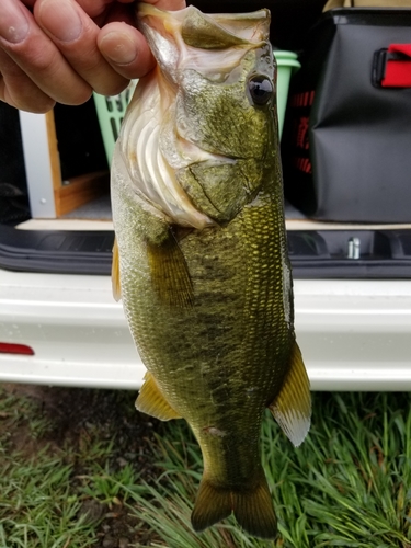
The width of the green fish body is 75mm.
In this image, the depth of the green fish body is roughly 376mm.
In the real world, the longest dimension of the green fish body is about 235mm.
